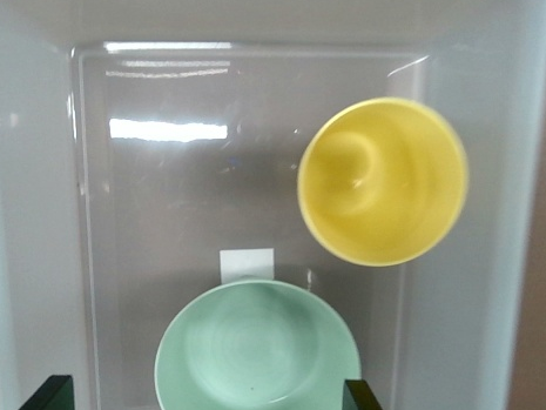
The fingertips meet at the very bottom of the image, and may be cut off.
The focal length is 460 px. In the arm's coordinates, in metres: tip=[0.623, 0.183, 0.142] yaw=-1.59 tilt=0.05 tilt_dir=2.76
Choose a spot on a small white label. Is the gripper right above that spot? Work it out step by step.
Small white label: pixel (238, 263)
Where the gripper would land: (227, 296)
Error right in the picture ≈ 0.009 m
Error up in the picture ≈ 0.022 m
Picture right, in the arm's axes = (cos(yaw), sin(yaw)) = (cos(-1.59), sin(-1.59)) = (-0.019, -1.000)
Picture up, in the arm's axes = (-sin(yaw), cos(yaw)) = (1.000, -0.019)
Move = error right × picture right + error up × picture up = 0.009 × (-0.019, -1.000) + 0.022 × (1.000, -0.019) = (0.022, -0.009) m
Goal = tip + move = (0.623, 0.183) + (0.022, -0.009) = (0.645, 0.174) m
Distance to move = √(0.022² + (-0.009)²) = 0.024 m
Lined up (within 0.02 m)? 0.024 ≥ 0.02, so no
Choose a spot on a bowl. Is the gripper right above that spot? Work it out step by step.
Bowl: pixel (256, 357)
Where the gripper would land: (227, 296)
Error right in the picture ≈ 0.019 m
Error up in the picture ≈ -0.045 m
Picture right, in the arm's axes = (cos(yaw), sin(yaw)) = (cos(-1.59), sin(-1.59)) = (-0.019, -1.000)
Picture up, in the arm's axes = (-sin(yaw), cos(yaw)) = (1.000, -0.019)
Move = error right × picture right + error up × picture up = 0.019 × (-0.019, -1.000) + (-0.045) × (1.000, -0.019) = (-0.045, -0.018) m
Goal = tip + move = (0.623, 0.183) + (-0.045, -0.018) = (0.578, 0.165) m
Distance to move = √((-0.045)² + (-0.018)²) = 0.048 m
Lined up (within 0.02 m)? 0.048 ≥ 0.02, so no
